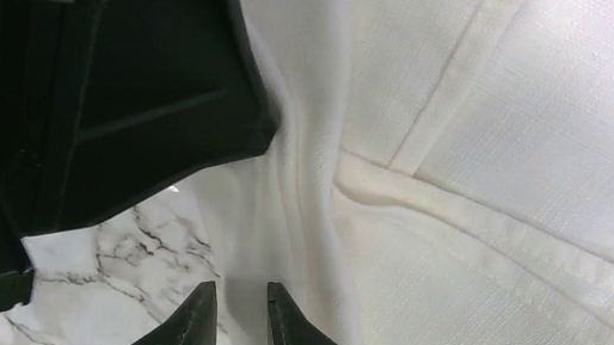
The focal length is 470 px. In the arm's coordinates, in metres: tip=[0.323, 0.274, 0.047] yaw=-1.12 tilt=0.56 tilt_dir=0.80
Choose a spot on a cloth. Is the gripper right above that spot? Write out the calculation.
Cloth: pixel (441, 198)
Where the gripper would land: (260, 256)
Error right in the image ~ 0.061 m
Error up in the image ~ 0.026 m
Image right, in the arm's axes = (cos(yaw), sin(yaw)) = (cos(-1.12), sin(-1.12)) = (0.436, -0.900)
Image up, in the arm's axes = (-sin(yaw), cos(yaw)) = (0.900, 0.436)
Move = error right * image right + error up * image up = 0.061 * (0.436, -0.900) + 0.026 * (0.900, 0.436) = (0.050, -0.044) m
Goal = tip + move = (0.323, 0.274) + (0.050, -0.044) = (0.373, 0.230) m
Length of the move = sqrt(0.050**2 + (-0.044)**2) = 0.067 m
Lined up (within 0.02 m)? 0.067 >= 0.02, so no
